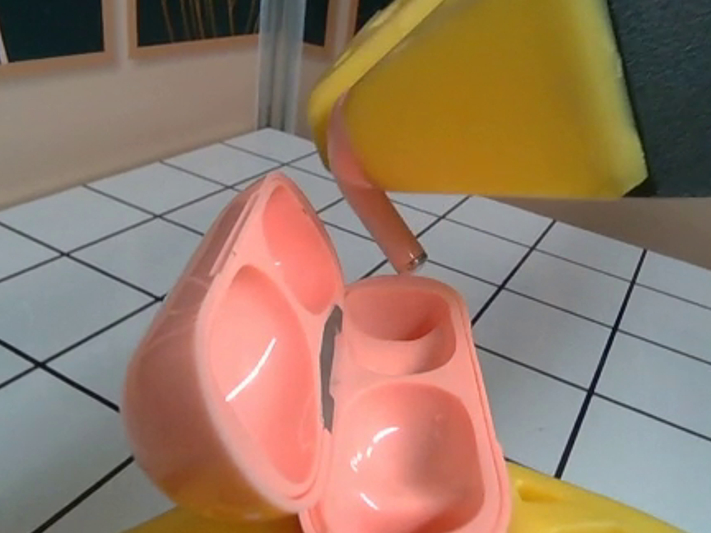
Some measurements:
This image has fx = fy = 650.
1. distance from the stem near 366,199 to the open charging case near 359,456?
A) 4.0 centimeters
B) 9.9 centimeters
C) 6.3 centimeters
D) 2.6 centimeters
A
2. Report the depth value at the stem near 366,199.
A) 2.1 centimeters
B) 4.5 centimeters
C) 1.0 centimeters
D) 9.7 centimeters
D
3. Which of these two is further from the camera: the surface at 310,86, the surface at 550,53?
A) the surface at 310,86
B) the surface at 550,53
A
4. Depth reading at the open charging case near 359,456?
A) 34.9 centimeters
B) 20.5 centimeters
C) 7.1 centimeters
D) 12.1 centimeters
C
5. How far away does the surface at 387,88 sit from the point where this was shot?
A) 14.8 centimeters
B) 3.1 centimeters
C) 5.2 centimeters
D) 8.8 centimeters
D
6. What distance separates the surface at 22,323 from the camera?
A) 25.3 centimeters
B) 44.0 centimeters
B
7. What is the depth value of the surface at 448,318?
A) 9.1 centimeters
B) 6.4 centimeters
A
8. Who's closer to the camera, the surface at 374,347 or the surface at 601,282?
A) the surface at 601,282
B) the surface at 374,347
B
